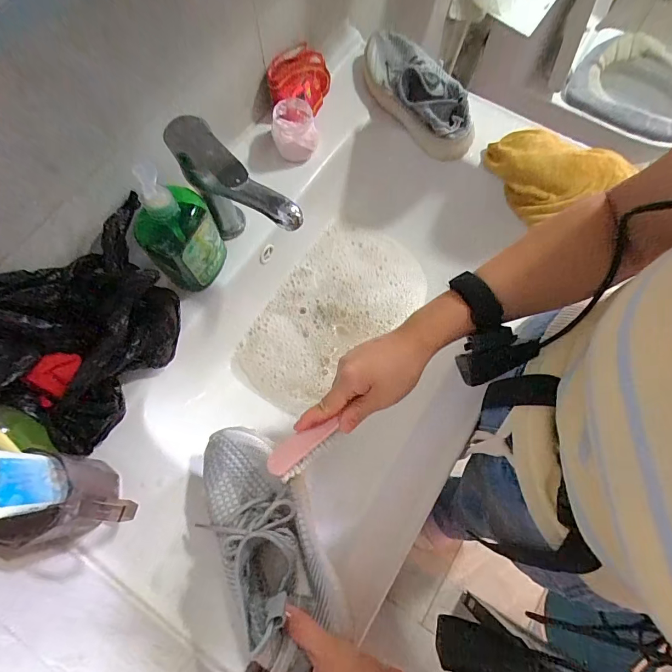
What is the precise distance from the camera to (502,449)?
37.7cm

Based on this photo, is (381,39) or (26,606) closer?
(26,606)

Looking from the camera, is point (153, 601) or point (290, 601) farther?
point (153, 601)

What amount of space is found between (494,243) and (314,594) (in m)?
0.532

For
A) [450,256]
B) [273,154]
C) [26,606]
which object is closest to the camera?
[26,606]

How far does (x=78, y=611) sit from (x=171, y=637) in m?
0.092

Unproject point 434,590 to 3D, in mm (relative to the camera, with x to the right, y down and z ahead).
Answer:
(276, 711, 1083)

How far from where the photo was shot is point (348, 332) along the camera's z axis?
0.610 m

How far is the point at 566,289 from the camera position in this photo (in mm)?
351

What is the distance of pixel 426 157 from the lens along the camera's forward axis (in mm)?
576

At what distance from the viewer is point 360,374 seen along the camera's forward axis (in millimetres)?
363

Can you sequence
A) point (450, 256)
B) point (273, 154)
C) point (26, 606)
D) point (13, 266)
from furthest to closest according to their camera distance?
1. point (450, 256)
2. point (273, 154)
3. point (13, 266)
4. point (26, 606)

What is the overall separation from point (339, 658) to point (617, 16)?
2.184m

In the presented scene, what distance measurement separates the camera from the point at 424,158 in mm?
579

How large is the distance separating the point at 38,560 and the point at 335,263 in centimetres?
51.1

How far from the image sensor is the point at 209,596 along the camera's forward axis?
39.8 centimetres

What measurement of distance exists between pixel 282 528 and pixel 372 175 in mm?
522

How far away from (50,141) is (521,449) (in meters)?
0.521

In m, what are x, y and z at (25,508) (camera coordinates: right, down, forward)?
(-0.245, 0.136, 0.305)

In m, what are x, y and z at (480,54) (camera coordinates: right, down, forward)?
(0.454, -0.885, 1.220)

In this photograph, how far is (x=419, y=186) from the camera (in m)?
0.609

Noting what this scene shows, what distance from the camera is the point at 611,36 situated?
1.092m

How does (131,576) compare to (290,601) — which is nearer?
(290,601)
